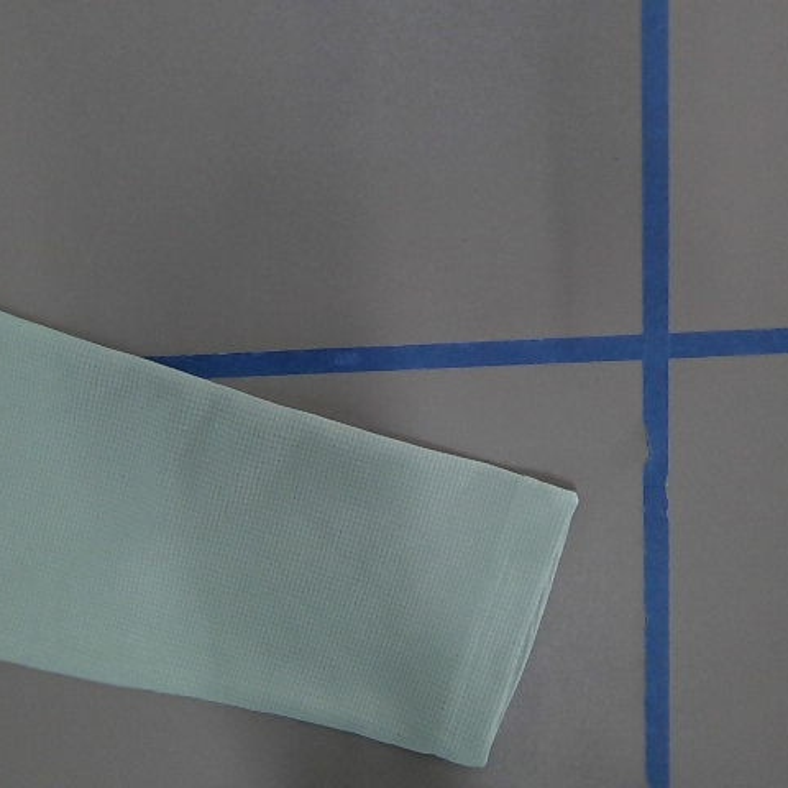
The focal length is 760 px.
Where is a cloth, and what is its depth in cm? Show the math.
Location: (104, 516)
Endpoints: (132, 684), (228, 389)
Span in the image = √((228 − 132)² + (684 − 389)²) = 310 px
True span ≈ 13.6 cm
Distance = focal length × true span / span in the image = 760 × 13.6 / 310 = 33.3 cm
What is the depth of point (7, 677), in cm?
33.0
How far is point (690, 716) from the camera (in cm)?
31.5
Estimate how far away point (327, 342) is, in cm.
30.4
